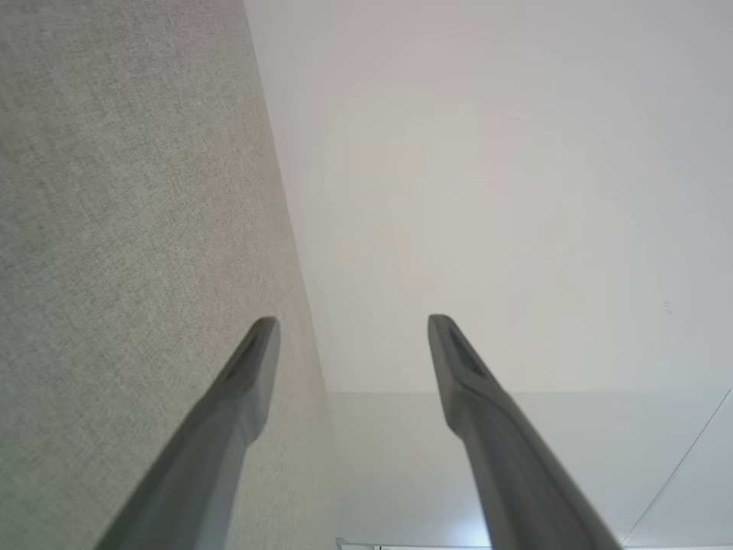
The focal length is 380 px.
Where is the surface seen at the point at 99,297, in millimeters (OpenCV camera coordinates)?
(-109, 9, 150)

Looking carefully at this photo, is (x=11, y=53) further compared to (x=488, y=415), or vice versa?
(x=11, y=53)

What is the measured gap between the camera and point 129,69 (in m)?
0.166

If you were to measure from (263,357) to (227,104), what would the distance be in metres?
0.234

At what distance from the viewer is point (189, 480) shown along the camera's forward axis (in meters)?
0.062

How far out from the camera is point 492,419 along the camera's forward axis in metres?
0.070

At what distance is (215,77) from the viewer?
24.7 centimetres

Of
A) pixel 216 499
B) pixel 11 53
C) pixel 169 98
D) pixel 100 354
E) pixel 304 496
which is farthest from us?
pixel 304 496

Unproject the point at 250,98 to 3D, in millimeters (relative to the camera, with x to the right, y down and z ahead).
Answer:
(-97, -149, 308)

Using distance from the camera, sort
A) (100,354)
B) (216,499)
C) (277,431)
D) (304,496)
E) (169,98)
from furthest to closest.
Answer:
(304,496)
(277,431)
(169,98)
(100,354)
(216,499)

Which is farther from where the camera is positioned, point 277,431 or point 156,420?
point 277,431

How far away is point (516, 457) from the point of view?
64 millimetres

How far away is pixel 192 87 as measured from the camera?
21.7 centimetres

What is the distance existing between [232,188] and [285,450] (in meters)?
0.250

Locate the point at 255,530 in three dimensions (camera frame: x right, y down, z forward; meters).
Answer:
(-0.086, 0.197, 0.289)

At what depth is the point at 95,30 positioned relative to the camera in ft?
0.479

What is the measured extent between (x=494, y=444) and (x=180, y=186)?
0.198 metres

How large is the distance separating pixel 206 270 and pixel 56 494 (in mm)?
125

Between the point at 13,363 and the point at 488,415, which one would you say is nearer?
the point at 488,415

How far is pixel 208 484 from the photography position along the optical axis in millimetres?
64

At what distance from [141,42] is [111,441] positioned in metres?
0.185

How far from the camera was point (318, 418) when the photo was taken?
1.602 ft

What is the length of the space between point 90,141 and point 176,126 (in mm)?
61
